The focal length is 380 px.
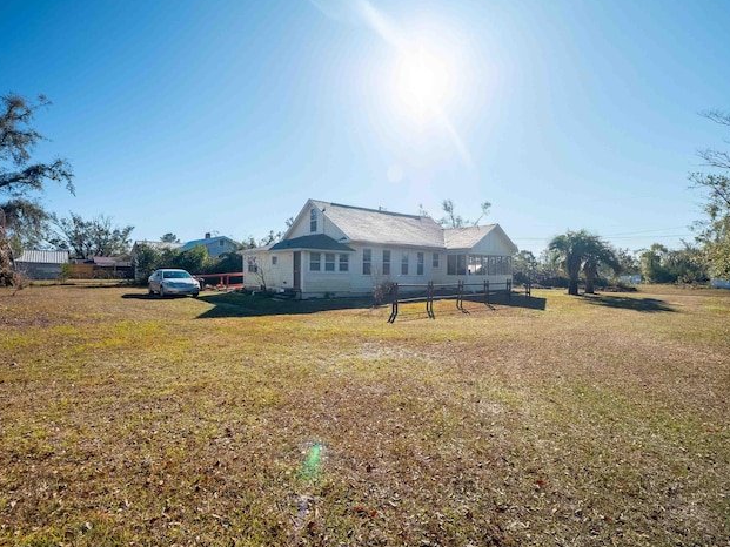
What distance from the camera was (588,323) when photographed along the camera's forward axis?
1353 cm

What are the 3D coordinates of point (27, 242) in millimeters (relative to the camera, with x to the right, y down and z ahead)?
(-24606, -2259, 27920)

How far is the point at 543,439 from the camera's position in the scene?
4.36 m

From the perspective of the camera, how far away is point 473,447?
4.14 m

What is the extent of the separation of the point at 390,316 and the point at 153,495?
439 inches

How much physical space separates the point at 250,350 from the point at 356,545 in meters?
6.08

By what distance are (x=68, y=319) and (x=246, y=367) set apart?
8341mm

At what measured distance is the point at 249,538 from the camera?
278 cm

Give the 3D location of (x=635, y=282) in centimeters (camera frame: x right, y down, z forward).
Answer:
(3691, 123, 5155)

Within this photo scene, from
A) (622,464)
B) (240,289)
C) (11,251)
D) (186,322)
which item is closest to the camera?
(622,464)

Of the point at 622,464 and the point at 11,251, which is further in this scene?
the point at 11,251

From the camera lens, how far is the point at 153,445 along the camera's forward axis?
399 cm

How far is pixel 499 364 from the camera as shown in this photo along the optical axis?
7591mm

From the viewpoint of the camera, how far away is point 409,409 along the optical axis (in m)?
5.19

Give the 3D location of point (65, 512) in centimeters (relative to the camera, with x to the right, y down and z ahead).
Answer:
(-232, 186, 296)

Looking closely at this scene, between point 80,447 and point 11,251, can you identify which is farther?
point 11,251

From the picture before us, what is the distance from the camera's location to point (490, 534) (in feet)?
9.39

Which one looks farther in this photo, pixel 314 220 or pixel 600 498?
pixel 314 220

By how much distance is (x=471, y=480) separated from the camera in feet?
11.6

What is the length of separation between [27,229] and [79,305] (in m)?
16.9

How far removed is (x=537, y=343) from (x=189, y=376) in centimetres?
808

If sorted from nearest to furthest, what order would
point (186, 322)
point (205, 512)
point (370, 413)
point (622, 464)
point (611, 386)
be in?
point (205, 512) < point (622, 464) < point (370, 413) < point (611, 386) < point (186, 322)

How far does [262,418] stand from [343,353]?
3592 millimetres
